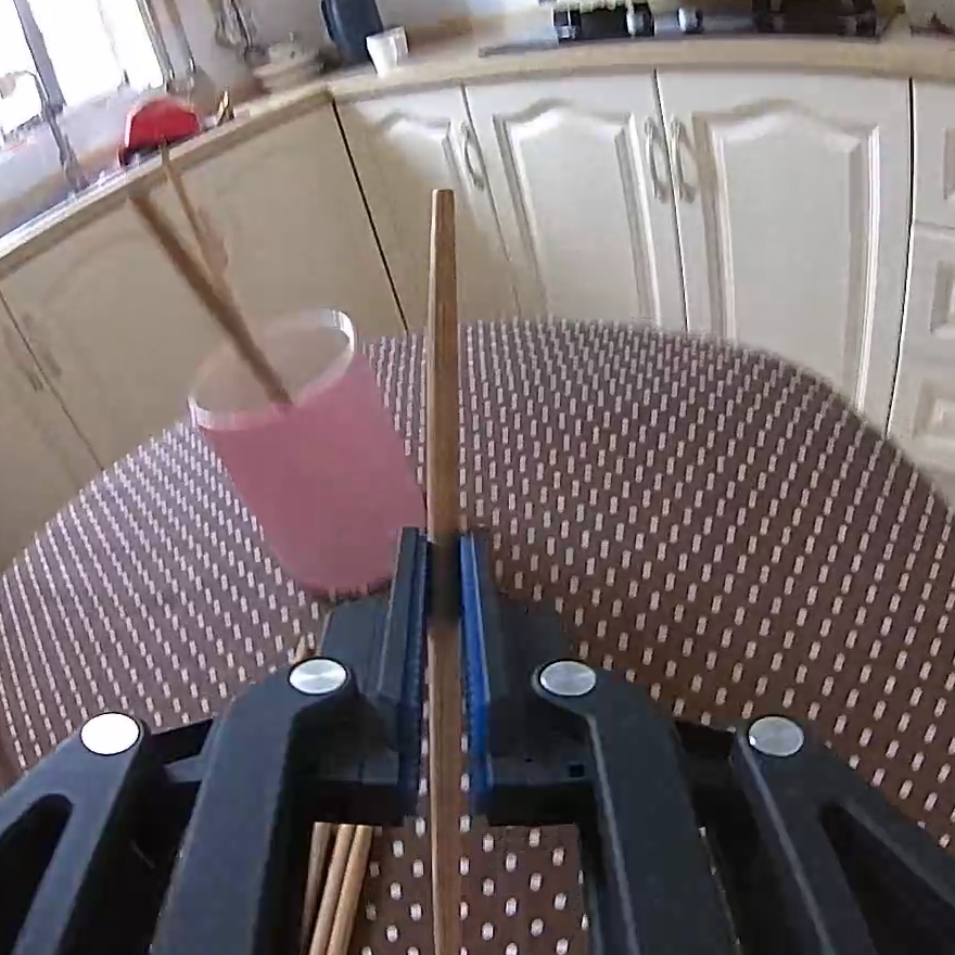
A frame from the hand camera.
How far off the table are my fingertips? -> roughly 142 mm
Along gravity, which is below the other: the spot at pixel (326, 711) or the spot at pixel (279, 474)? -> the spot at pixel (279, 474)
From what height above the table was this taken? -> roughly 243 mm
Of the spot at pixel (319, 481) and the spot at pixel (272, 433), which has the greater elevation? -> the spot at pixel (272, 433)
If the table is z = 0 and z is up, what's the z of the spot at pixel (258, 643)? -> roughly 0 mm
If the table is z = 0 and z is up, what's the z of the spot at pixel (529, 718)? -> roughly 165 mm
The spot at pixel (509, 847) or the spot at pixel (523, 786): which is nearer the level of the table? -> the spot at pixel (509, 847)
